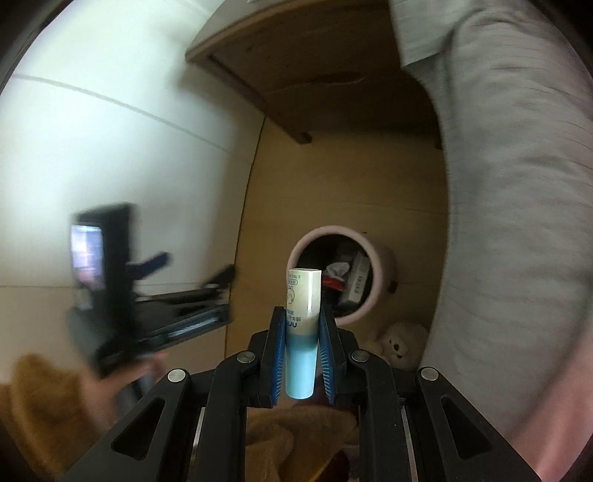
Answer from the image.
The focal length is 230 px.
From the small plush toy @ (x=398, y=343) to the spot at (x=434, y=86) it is 50.2 centimetres.
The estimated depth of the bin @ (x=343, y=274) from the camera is 48.4 centimetres.
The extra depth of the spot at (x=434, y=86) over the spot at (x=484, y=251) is 8.9 centimetres.
